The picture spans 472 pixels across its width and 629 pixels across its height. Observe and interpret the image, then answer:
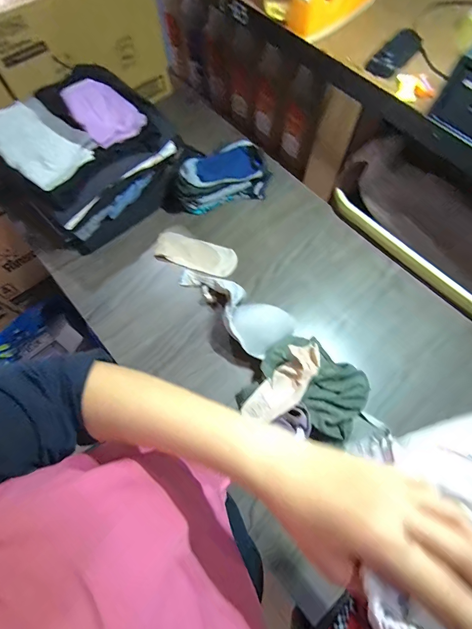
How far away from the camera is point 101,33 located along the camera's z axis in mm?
733

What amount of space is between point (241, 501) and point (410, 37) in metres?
0.845

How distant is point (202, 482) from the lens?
0.348 metres

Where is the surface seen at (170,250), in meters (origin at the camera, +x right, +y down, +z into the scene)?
(-0.147, -0.145, 0.729)

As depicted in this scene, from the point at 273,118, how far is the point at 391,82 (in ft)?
1.904

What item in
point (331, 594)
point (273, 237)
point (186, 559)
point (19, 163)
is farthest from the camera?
point (273, 237)

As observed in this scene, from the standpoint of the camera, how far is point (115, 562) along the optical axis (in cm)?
19.9

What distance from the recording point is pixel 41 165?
0.594 m

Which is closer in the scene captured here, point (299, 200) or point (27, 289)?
point (299, 200)

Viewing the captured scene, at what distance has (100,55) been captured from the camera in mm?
765

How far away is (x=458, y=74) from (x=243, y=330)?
0.467 m

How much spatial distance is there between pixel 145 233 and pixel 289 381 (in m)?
0.470

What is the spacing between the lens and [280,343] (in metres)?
0.588

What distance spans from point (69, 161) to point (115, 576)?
25.33 inches

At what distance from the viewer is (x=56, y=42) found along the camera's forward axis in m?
0.697

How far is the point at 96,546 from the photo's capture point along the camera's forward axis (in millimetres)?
196

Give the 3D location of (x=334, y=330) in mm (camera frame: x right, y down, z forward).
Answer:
(201, 32, 662)

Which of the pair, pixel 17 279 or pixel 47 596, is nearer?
pixel 47 596

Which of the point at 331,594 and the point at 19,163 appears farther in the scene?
the point at 19,163

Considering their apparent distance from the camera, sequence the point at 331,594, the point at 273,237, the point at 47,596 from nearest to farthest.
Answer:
the point at 47,596 → the point at 331,594 → the point at 273,237

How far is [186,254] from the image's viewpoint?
0.733m

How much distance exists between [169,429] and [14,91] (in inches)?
33.28

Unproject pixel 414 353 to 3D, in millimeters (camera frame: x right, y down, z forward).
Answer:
(354, 77, 643)
